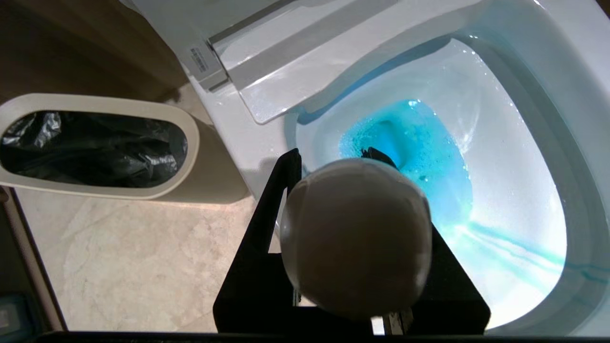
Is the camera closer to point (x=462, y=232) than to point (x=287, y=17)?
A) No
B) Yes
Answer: A
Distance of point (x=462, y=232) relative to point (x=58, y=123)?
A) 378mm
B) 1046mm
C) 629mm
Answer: C
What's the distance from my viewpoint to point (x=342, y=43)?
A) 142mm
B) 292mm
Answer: B
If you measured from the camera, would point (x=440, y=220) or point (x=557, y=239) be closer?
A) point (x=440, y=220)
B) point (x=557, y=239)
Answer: B
